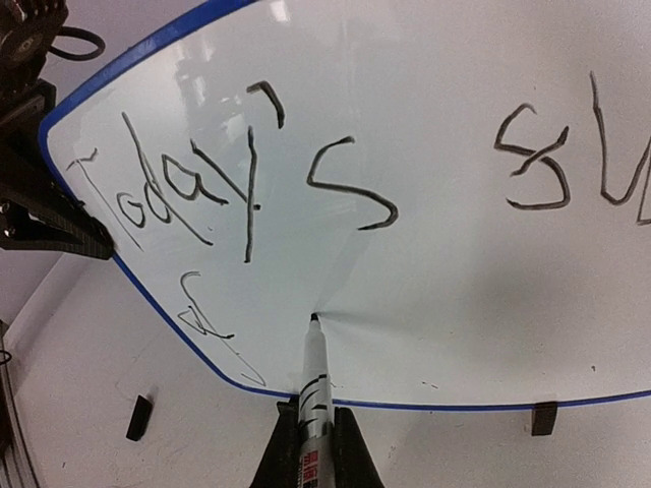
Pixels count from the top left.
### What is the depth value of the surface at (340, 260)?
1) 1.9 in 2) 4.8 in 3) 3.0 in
2) 4.8 in

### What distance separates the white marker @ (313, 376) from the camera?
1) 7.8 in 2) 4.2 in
2) 4.2 in

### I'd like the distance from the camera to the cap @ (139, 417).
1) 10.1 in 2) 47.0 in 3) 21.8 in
1) 10.1 in

